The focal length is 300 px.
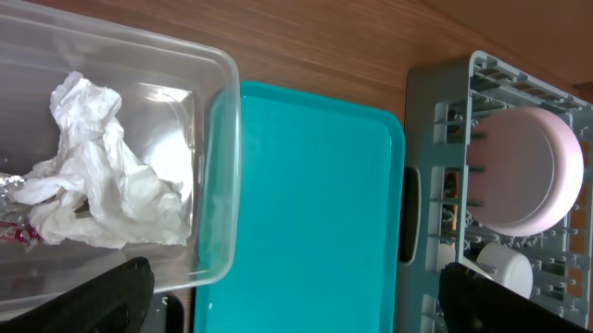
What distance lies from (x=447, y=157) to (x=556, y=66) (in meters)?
0.551

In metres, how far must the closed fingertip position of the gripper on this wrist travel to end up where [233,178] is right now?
0.158

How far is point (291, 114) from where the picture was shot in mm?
389

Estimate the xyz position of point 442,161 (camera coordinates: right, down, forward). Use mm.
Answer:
(211, -9, 436)

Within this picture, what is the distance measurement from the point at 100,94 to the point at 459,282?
0.288 meters

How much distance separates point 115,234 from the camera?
10.05 inches

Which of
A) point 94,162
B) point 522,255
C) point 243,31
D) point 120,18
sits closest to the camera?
point 94,162

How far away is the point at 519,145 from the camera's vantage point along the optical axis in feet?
1.299

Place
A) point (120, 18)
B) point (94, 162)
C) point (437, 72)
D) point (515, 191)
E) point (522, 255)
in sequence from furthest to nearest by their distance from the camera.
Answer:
point (522, 255) → point (437, 72) → point (515, 191) → point (120, 18) → point (94, 162)

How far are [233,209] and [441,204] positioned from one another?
13.06 inches

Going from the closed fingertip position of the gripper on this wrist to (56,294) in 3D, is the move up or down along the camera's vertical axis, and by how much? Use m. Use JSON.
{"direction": "down", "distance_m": 0.080}

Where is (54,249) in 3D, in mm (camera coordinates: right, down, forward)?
(-216, 73, 265)

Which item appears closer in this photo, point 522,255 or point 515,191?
point 515,191

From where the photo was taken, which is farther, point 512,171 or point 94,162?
point 512,171

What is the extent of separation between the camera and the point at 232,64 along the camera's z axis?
0.791 ft

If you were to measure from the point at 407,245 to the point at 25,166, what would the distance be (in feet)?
1.565

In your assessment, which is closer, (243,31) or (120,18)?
(120,18)

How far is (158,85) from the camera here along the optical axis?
30.5 centimetres

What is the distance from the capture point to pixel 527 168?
38.1 cm

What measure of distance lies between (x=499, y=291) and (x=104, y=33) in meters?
0.261

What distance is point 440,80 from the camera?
446 mm

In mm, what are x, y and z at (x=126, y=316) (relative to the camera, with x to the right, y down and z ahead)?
(-47, 41, 82)

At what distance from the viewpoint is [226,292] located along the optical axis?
1.150 ft

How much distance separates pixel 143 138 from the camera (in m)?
0.300

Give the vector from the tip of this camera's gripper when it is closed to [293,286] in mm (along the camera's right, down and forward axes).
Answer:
(-5, 123, 299)

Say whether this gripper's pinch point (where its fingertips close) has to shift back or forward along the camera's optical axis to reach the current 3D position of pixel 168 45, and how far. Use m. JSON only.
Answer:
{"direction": "forward", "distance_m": 0.126}

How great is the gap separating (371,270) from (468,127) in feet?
0.823
